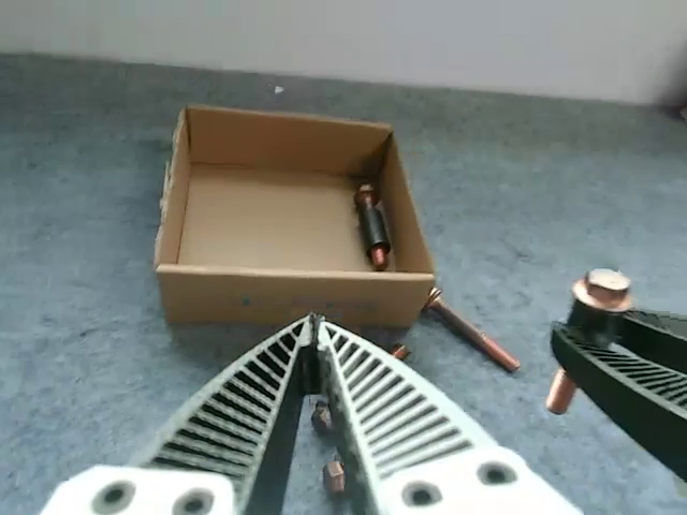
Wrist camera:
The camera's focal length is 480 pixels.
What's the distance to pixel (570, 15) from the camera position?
0.507 m
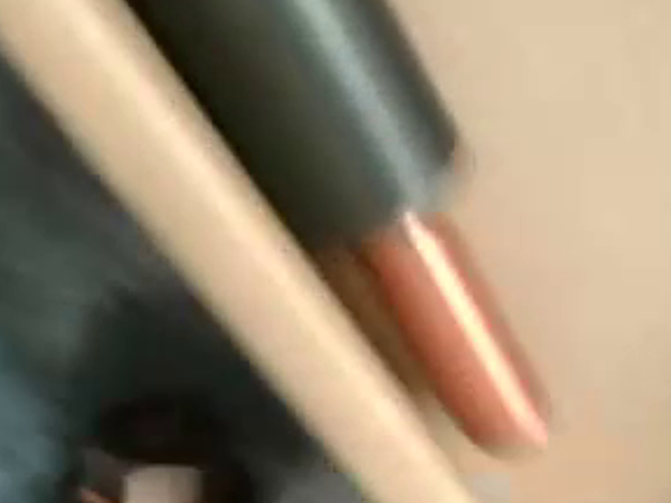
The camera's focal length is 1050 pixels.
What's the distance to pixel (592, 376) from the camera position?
0.120 m
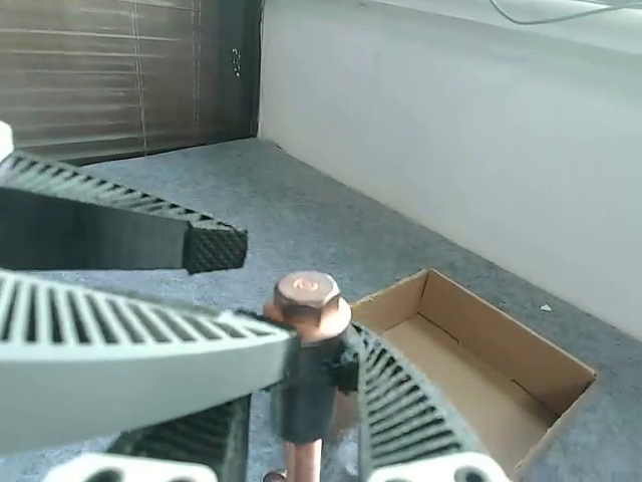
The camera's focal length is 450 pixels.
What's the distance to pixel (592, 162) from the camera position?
0.432 m
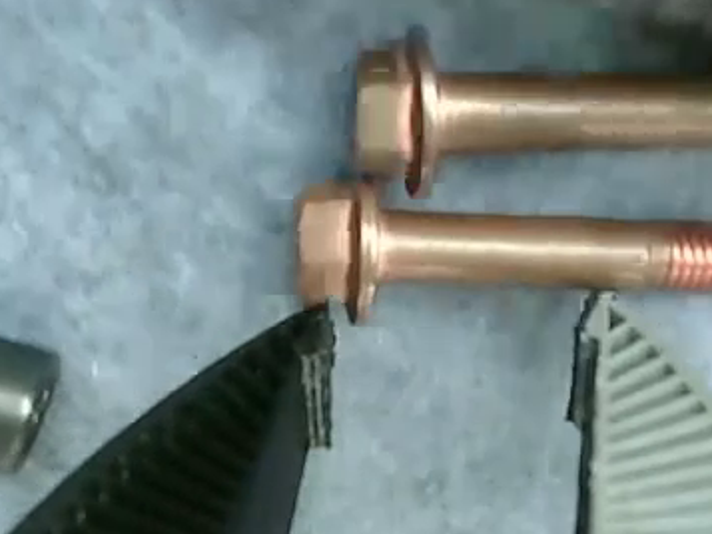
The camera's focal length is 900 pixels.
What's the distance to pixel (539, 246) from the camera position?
0.116 m
